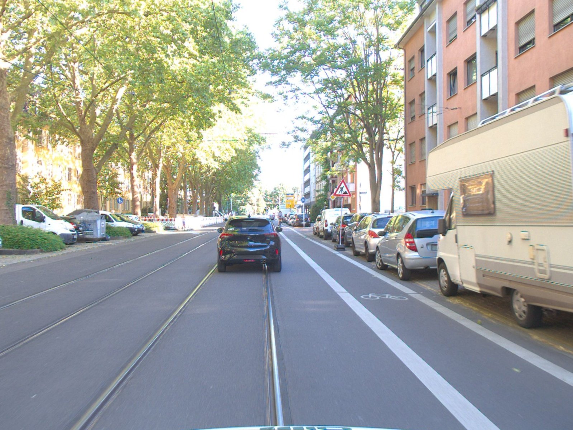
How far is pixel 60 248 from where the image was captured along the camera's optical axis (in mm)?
24843

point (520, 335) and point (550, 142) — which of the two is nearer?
point (550, 142)

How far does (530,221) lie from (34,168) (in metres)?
55.6

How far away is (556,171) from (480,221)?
2.40 meters

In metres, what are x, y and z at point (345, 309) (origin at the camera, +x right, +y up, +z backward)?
(0.97, -1.46, -9.45)

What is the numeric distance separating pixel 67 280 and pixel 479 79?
21.8m

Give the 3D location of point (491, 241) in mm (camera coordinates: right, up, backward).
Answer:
(3156, -386, -8955)

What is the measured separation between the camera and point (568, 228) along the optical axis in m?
6.82

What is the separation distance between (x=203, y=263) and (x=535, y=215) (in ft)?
38.9

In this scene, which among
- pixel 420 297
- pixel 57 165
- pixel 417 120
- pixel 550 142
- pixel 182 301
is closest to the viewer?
pixel 550 142

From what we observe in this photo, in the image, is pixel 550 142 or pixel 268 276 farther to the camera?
pixel 268 276

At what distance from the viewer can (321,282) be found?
13048mm

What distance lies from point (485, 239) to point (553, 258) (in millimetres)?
2006

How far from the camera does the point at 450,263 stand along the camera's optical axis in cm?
1113

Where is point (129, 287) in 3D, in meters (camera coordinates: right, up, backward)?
(-3.35, -1.46, -12.26)

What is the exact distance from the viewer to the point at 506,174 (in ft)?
27.5

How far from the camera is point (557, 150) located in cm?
694

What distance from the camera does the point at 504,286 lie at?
9692mm

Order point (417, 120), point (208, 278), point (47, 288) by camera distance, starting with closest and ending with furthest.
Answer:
point (47, 288), point (208, 278), point (417, 120)

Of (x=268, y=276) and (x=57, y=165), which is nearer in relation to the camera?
(x=268, y=276)

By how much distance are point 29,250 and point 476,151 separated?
61.5 feet

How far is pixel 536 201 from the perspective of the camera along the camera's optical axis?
296 inches

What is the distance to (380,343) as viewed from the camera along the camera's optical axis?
6987mm
